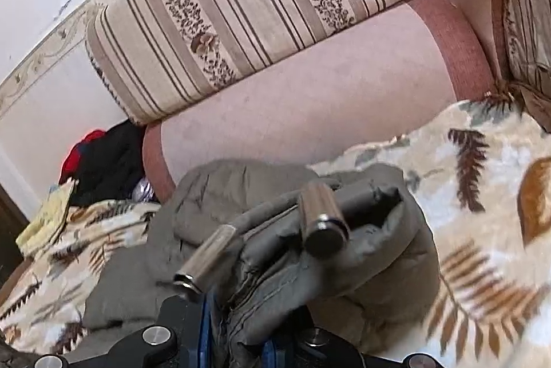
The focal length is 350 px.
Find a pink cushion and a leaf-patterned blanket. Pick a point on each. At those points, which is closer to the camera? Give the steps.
Pink cushion: pixel (379, 78), depth ≈ 59.5 cm
Leaf-patterned blanket: pixel (528, 202), depth ≈ 31.0 cm
Depths: 31.0 < 59.5
Answer: leaf-patterned blanket
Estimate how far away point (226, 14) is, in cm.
68.0
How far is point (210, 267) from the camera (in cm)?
9.8
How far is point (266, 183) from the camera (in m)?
0.487
